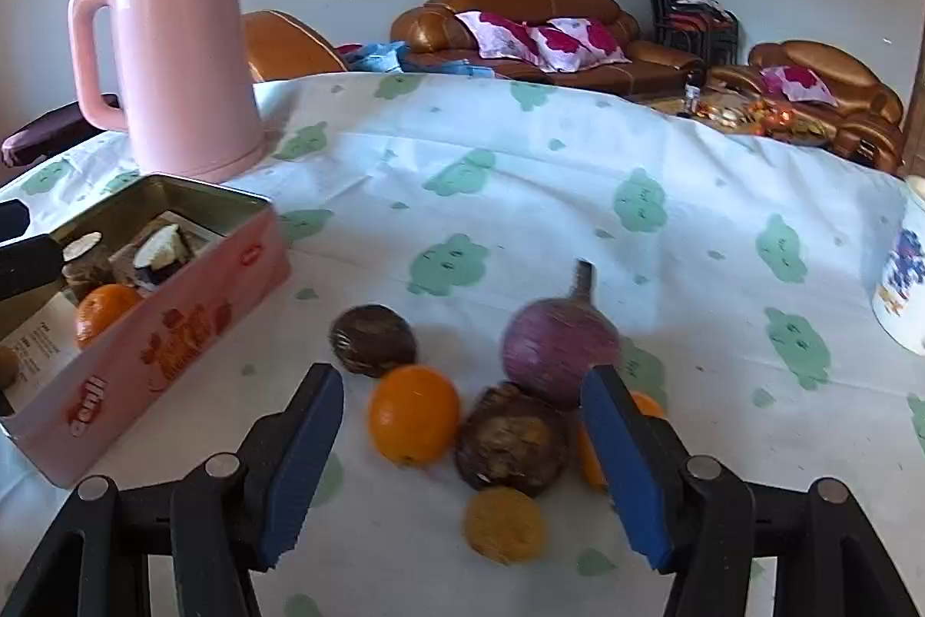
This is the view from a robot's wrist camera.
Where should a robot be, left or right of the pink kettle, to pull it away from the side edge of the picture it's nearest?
right
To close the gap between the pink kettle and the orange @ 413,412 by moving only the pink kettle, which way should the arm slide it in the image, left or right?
right
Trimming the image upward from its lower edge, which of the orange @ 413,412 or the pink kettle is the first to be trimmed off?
the orange
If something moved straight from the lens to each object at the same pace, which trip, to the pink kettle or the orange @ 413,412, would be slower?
the pink kettle
